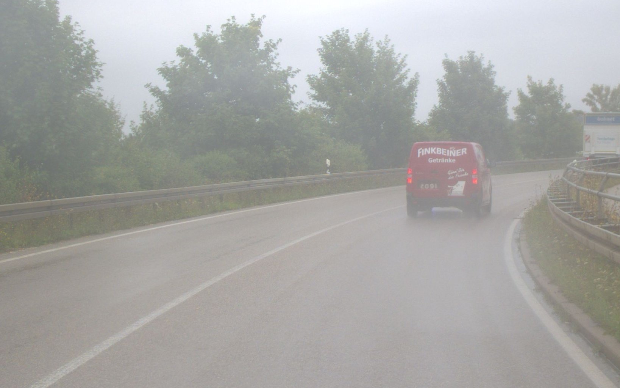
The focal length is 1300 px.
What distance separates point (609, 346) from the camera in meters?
10.4

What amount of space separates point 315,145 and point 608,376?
41.0 m

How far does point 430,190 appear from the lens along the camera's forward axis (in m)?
31.5

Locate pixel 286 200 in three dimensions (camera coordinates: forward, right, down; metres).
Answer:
(41.28, -0.76, 0.20)

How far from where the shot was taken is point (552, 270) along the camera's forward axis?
16.8m

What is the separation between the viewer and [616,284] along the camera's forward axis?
44.4ft

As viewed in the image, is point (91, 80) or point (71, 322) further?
point (91, 80)

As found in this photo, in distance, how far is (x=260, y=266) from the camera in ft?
60.0

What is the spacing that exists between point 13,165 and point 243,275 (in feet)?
46.9

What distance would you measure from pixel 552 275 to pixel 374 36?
2018 inches

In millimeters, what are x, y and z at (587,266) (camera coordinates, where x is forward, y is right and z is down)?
(15702, 3359, 870)

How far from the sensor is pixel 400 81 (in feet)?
219

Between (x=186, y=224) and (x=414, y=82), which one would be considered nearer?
(x=186, y=224)

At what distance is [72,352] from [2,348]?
55 cm

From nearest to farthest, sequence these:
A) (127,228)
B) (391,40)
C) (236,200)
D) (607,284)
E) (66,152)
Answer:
(607,284)
(127,228)
(66,152)
(236,200)
(391,40)

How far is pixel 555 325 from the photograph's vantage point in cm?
1205

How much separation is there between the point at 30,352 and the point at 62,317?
2.16 metres

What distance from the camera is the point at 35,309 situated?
13.0 metres

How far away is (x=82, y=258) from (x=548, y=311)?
8.79 metres

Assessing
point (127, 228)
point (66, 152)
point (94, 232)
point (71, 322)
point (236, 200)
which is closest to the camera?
point (71, 322)

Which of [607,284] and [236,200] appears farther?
[236,200]

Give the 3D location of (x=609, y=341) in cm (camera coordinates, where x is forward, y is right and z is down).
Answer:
(1055, 243, 119)

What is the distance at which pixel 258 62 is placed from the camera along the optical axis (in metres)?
51.0
